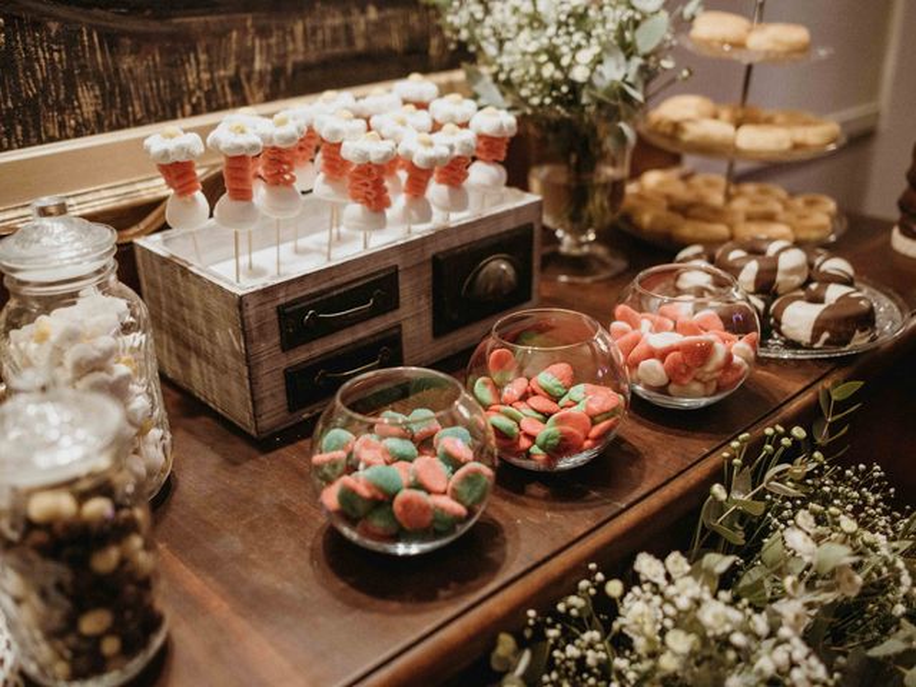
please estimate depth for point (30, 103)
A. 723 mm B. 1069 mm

B

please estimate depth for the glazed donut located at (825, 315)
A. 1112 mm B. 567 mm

A

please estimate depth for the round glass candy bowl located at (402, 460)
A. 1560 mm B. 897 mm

B

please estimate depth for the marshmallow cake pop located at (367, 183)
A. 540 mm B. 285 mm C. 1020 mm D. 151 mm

C

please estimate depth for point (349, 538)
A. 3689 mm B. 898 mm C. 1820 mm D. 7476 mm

B

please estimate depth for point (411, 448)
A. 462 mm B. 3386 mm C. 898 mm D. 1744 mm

C

